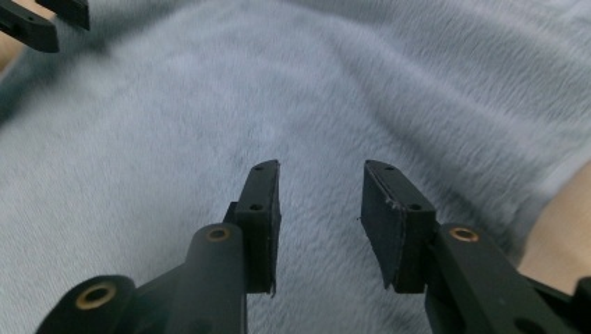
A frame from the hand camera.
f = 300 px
**Would you say point x=544, y=127 or point x=466, y=252 is farther from the camera?**
Point x=544, y=127

**How much distance separates the camera from point x=155, y=120 in m?**
Approximately 0.203 m

**Tell me the distance from the camera to point x=455, y=125. [m]**
Approximately 0.145 m

**Depth reading at point x=354, y=132 in m?**
Approximately 0.167 m

**What's the camera's distance to point x=200, y=146 in m?**
Approximately 0.185 m

